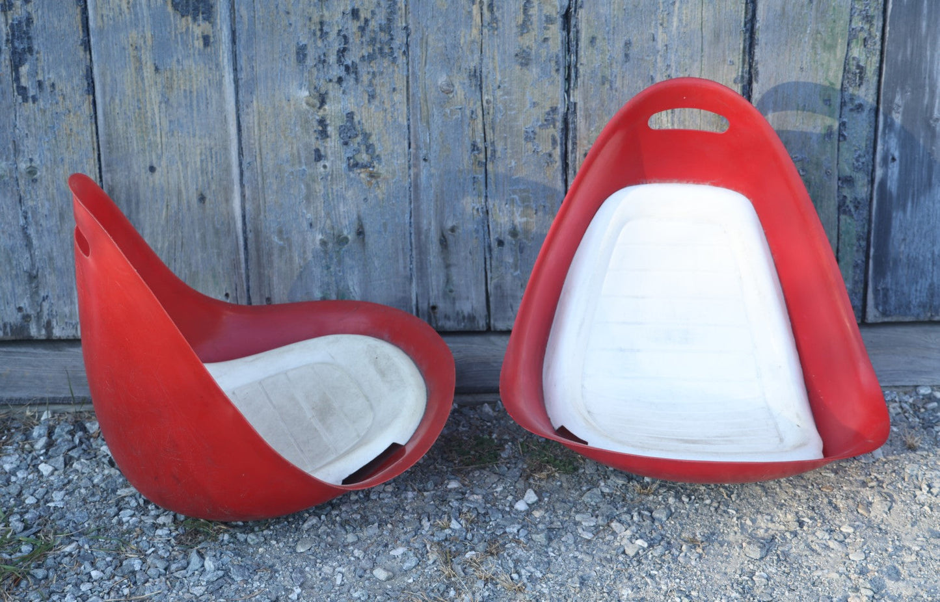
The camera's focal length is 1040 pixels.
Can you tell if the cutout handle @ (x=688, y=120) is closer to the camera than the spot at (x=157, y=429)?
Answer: No
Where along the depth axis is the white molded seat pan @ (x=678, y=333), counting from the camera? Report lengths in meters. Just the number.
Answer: 1.46
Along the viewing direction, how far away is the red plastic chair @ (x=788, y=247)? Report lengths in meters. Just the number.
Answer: 1.43
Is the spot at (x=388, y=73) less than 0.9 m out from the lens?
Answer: No
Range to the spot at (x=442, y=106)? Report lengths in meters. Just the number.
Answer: 1.51
